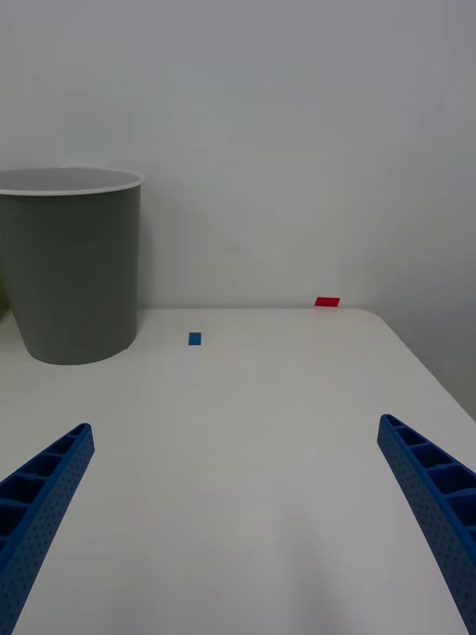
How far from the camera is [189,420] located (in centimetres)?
44.6

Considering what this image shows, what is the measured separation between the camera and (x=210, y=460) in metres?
0.390

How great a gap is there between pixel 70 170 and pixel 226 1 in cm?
31.3

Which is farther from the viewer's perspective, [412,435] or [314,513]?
[314,513]

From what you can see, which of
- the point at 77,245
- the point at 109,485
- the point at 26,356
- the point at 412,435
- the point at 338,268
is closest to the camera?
the point at 412,435

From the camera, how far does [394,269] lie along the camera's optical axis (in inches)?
25.45

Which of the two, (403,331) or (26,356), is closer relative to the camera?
(26,356)

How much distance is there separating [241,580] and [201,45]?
1.965 ft

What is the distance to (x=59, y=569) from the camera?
305 millimetres

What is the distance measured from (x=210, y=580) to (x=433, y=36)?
2.112 ft

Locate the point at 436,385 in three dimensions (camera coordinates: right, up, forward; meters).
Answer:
(0.255, -0.082, 0.487)

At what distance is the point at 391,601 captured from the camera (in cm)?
27.1

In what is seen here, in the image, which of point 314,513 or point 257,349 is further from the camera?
point 257,349

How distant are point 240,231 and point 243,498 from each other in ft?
1.358

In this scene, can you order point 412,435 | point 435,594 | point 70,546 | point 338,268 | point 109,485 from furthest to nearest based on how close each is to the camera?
point 338,268, point 109,485, point 70,546, point 435,594, point 412,435

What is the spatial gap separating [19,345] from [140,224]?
0.865 ft

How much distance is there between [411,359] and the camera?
0.544 metres

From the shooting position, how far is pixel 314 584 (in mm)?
285

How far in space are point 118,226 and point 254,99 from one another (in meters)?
0.262

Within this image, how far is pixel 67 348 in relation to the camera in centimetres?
52.8

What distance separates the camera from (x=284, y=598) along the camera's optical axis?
0.279m

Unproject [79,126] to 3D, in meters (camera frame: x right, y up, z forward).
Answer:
(-0.226, 0.284, 0.565)

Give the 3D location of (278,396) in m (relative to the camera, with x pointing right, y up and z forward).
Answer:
(0.054, -0.092, 0.475)
